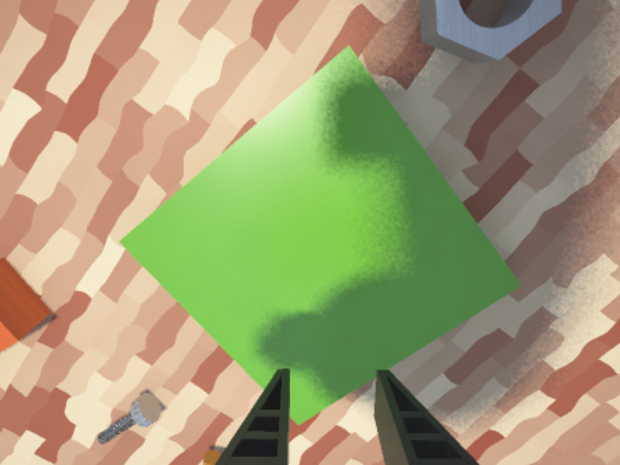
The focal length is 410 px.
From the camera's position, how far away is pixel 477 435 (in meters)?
0.177

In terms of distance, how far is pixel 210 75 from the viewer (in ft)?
0.428

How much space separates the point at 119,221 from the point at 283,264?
2.43 inches

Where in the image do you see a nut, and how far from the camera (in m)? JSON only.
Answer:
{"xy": [521, 7], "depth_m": 0.115}

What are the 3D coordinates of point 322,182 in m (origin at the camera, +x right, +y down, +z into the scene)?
(0.004, -0.016, 0.133)

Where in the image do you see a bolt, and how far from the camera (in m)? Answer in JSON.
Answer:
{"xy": [140, 414], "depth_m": 0.160}

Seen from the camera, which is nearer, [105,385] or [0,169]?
[0,169]

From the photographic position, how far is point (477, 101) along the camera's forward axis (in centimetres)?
13.4

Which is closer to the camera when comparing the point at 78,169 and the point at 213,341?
the point at 78,169

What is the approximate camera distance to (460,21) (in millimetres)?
111

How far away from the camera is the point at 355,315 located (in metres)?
0.148

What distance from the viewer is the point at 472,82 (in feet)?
0.433

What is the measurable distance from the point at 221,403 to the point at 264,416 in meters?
0.090

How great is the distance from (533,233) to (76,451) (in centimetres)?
20.8

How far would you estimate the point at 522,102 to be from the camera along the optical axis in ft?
0.440

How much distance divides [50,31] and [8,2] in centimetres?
1.4

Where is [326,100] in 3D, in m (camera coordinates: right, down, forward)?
(0.005, -0.040, 0.124)

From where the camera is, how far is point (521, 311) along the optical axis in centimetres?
15.8

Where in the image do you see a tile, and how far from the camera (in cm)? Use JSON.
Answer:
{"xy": [322, 243], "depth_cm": 13.9}
